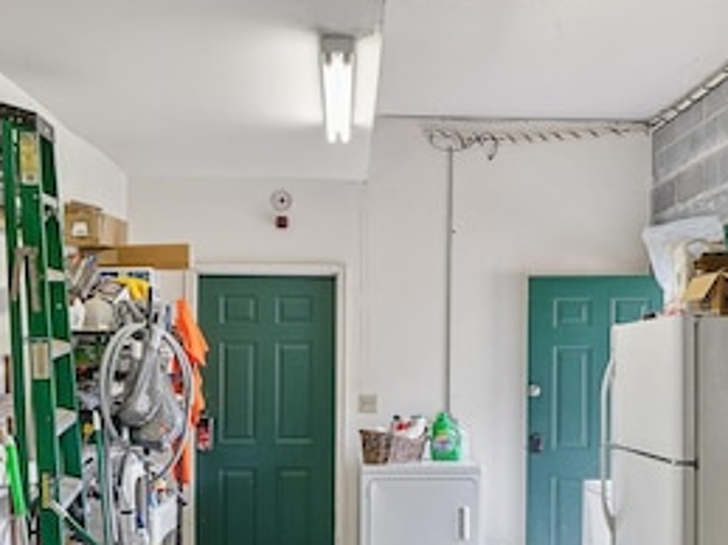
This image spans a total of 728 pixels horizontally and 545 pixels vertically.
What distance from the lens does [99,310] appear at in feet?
14.6

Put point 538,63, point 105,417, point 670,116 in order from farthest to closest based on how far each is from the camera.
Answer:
point 670,116
point 538,63
point 105,417

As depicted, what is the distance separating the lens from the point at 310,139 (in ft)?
15.8

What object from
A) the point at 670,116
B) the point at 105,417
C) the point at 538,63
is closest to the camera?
the point at 105,417

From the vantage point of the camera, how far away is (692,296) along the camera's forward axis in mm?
3260

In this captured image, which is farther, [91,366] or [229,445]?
[229,445]

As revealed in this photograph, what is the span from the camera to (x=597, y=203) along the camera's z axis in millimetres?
5836

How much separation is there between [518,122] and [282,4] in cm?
309

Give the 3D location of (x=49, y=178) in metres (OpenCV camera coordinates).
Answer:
(-1.16, -0.34, 3.60)

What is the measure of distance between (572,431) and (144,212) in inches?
116

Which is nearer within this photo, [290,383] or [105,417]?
[105,417]

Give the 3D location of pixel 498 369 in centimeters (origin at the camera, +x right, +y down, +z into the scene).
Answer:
(84, 61, 576)

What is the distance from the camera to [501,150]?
19.2 feet

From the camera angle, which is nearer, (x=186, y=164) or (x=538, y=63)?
(x=538, y=63)

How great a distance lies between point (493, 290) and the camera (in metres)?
5.80

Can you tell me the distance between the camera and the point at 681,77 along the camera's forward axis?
16.1 ft

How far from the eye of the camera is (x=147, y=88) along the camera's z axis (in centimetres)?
399

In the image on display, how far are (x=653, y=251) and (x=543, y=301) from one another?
0.71m

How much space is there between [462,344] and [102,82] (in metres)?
2.75

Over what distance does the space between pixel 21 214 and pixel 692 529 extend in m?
2.54

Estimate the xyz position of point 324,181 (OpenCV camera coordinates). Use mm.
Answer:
(-233, -544, 5913)

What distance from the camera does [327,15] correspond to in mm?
3065

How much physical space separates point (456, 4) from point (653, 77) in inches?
58.7
